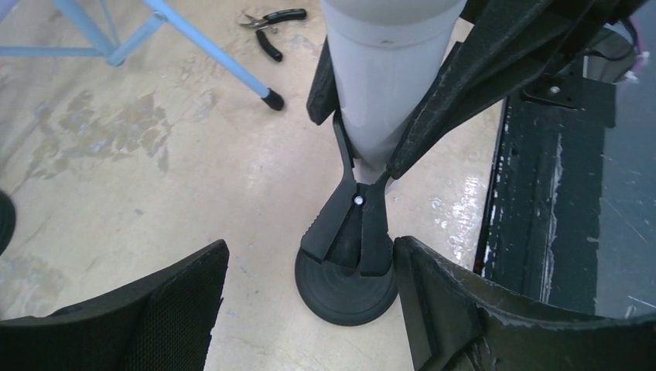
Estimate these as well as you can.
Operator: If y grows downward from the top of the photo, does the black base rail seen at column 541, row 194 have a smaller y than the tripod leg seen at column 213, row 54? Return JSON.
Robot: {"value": "no"}
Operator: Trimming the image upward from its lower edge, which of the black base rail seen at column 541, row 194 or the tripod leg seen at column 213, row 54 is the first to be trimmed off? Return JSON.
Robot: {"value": "the black base rail"}
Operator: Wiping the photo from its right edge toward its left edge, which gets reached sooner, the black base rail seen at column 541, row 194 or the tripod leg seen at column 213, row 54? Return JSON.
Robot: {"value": "the black base rail"}
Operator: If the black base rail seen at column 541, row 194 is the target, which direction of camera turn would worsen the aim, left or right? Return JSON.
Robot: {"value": "left"}
